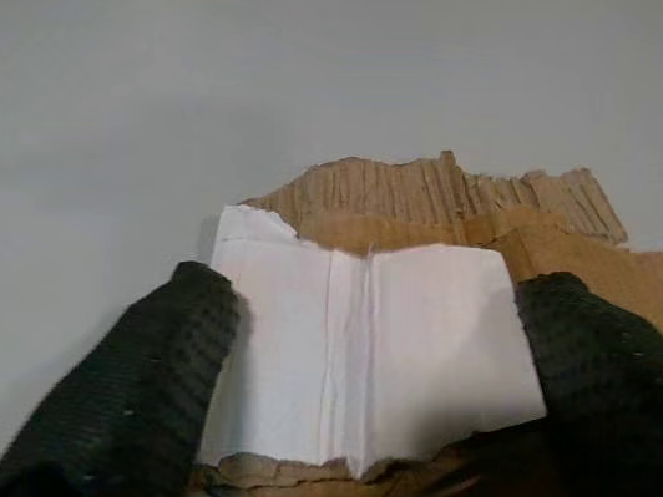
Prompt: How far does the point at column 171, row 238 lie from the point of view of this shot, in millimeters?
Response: 115 millimeters

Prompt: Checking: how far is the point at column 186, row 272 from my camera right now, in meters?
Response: 0.097 meters

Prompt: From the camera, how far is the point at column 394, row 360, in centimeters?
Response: 9.0 centimeters

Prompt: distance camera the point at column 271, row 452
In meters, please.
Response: 0.085 meters

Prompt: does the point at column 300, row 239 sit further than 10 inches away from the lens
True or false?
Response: false

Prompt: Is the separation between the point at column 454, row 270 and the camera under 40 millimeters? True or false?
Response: false

